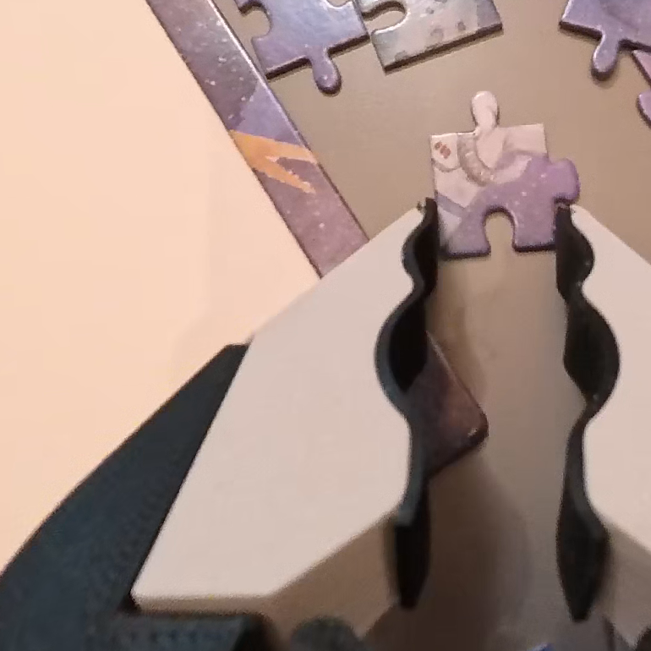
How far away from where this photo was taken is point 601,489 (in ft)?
0.228

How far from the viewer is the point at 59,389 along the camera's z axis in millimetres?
168

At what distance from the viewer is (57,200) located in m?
0.177

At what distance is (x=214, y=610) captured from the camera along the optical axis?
0.228ft

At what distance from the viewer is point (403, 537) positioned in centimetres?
7.3

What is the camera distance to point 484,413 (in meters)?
0.142
